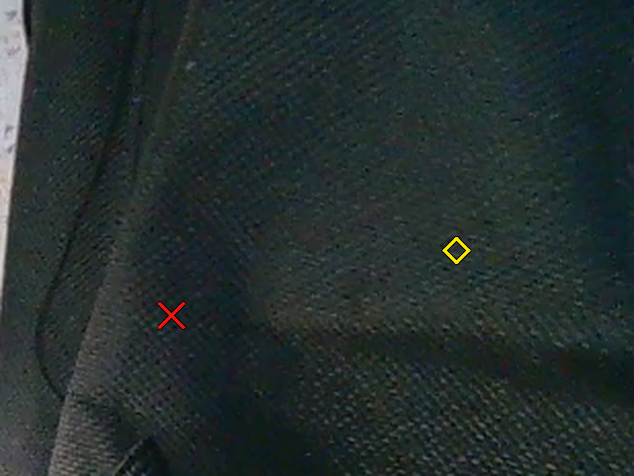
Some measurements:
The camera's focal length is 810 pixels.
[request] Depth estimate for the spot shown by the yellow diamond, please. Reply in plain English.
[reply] It's about 10.0 cm away.
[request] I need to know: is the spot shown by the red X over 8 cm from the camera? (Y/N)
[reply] Y
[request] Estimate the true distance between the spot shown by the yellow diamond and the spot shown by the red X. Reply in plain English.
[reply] Approximately 3.8 cm.
